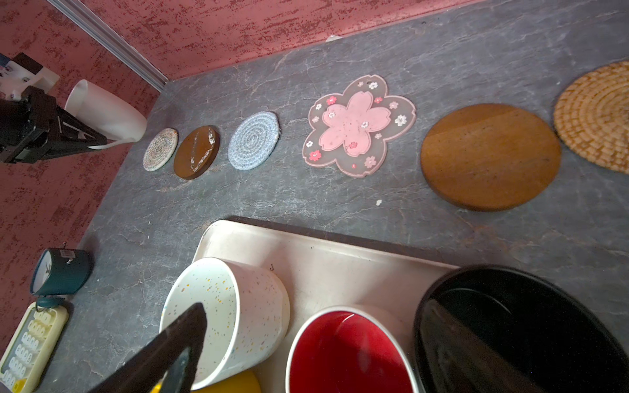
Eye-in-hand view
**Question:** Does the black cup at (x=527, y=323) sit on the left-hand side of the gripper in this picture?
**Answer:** nope

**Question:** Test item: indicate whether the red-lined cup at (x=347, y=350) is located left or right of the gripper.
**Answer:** Right, that's it.

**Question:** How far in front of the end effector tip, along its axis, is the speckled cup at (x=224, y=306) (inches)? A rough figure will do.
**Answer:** Still 4 in.

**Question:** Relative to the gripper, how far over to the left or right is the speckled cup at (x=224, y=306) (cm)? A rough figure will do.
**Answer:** 10 cm left to line up with the speckled cup at (x=224, y=306).

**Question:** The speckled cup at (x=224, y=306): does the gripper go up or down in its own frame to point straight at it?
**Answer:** For pointing at the speckled cup at (x=224, y=306), the required vertical shift in the end effector's frame is down.

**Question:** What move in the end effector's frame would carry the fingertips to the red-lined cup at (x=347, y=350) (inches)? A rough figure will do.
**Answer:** In the tool frame, the offset from the fingertips to the red-lined cup at (x=347, y=350) is 1 in right, 5 in down and 2 in forward.

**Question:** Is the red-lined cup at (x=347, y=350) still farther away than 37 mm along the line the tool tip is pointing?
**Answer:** yep

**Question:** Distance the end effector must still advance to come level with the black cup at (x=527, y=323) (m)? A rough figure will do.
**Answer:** About 0.04 m.

